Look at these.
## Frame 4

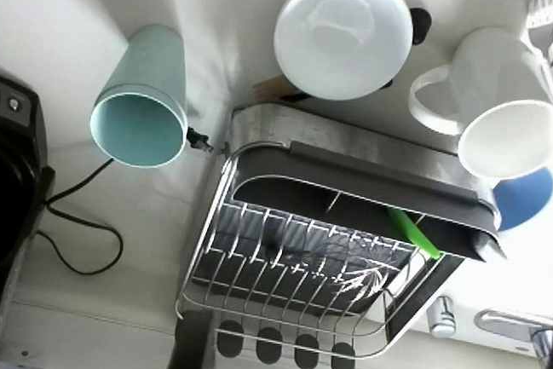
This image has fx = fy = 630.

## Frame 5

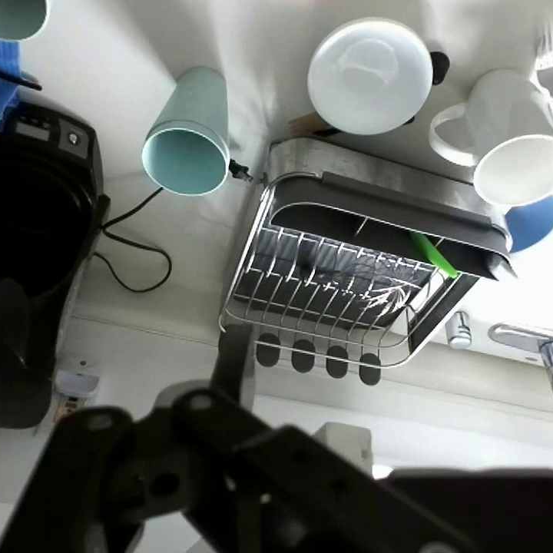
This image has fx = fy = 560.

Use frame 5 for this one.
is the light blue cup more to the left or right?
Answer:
left
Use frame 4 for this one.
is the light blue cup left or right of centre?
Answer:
left
